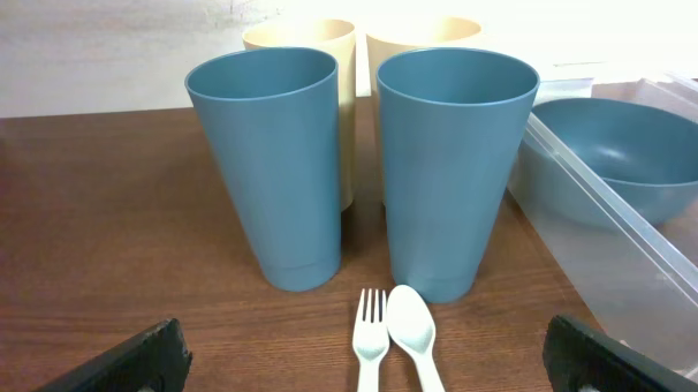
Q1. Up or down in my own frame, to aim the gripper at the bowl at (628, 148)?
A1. Shift down.

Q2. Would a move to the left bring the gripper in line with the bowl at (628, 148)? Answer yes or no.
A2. no

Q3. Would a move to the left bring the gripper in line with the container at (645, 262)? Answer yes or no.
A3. no

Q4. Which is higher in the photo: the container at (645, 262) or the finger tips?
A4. In the photo, the container at (645, 262) appears higher than the finger tips.

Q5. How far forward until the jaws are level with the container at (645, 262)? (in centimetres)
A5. Something like 10.1 centimetres.

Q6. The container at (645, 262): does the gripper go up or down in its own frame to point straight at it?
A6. The gripper should go down.

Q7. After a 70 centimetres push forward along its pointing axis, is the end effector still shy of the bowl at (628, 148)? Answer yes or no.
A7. no

